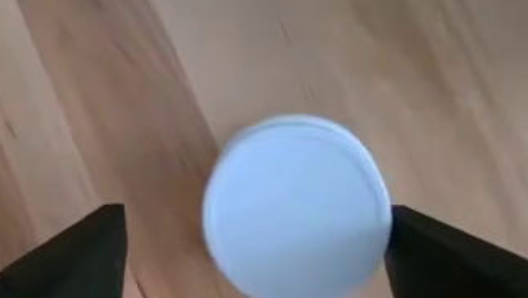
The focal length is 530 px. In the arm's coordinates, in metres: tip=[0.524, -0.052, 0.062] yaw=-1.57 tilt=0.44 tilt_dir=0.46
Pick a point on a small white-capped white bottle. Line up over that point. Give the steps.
Small white-capped white bottle: pixel (296, 212)
Going straight down, the gripper lands at: (262, 224)
Gap right in the image ≈ 0.007 m
Gap up in the image ≈ 0.004 m
Image right, in the arm's axes = (cos(yaw), sin(yaw)) = (cos(-1.57), sin(-1.57)) = (0.001, -1.000)
Image up, in the arm's axes = (-sin(yaw), cos(yaw)) = (1.000, 0.001)
Move = gap right × image right + gap up × image up = 0.007 × (0.001, -1.000) + 0.004 × (1.000, 0.001) = (0.004, -0.007) m
New position = tip + move = (0.524, -0.052) + (0.004, -0.007) = (0.528, -0.059) m
Distance to move = √(0.004² + (-0.007)²) = 0.008 m
Lined up already (within 0.02 m)? 0.008 < 0.02, so yes
